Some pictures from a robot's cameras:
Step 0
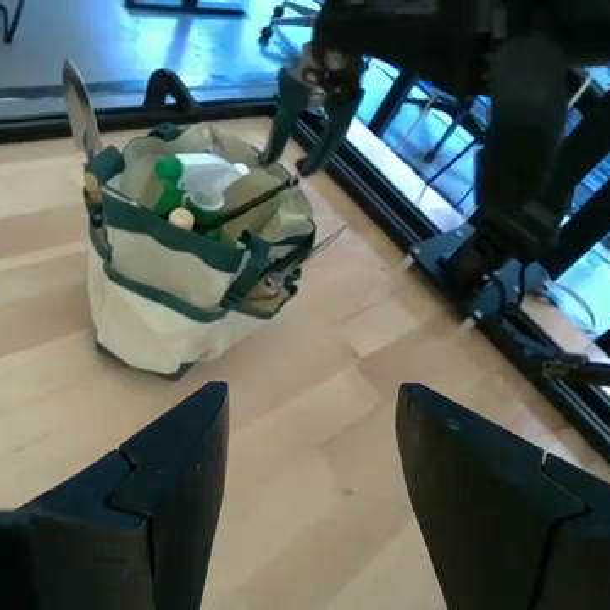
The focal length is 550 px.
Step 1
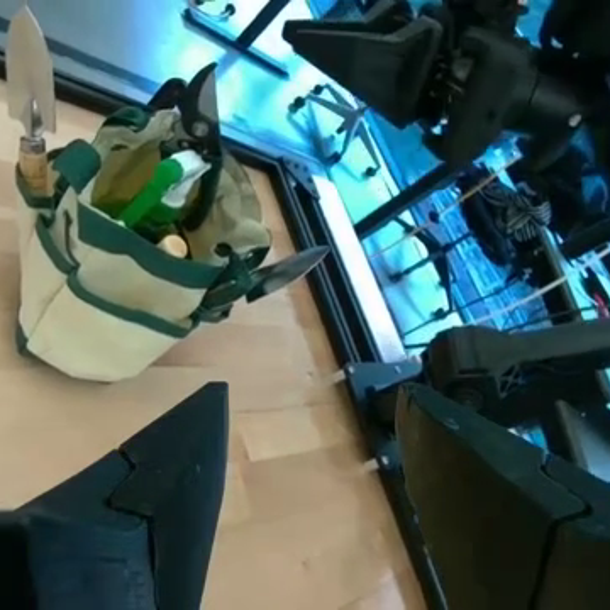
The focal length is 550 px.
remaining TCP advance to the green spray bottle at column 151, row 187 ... 25.7 centimetres
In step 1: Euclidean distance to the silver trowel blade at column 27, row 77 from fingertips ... 29.2 centimetres
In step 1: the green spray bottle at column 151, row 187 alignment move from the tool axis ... left by 8.0 centimetres; up by 1.0 centimetres
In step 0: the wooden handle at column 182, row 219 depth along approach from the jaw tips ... 26.0 centimetres
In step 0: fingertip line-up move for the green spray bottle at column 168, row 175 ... left by 7.5 centimetres; up by 1.4 centimetres
